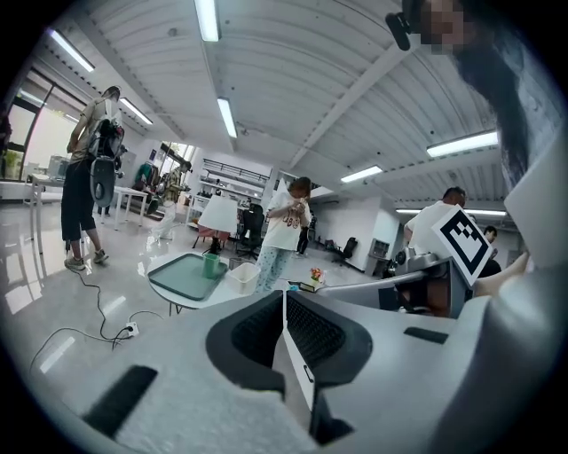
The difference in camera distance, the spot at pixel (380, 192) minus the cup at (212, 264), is 328 centimetres.
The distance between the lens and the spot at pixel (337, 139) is 232 centimetres.
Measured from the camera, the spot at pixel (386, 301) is 8 centimetres away.
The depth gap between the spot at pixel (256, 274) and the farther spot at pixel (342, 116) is 116 centimetres.
